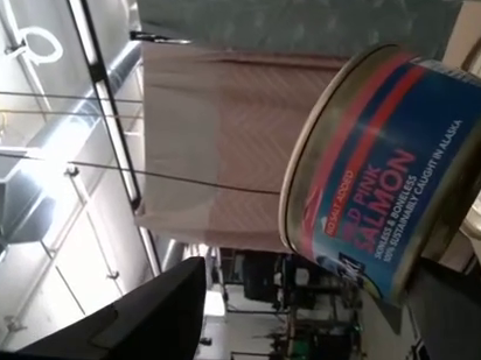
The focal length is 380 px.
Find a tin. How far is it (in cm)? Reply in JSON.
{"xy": [408, 127], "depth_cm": 10.0}
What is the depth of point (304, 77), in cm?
159.4
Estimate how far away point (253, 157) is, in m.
1.656
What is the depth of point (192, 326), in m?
0.089
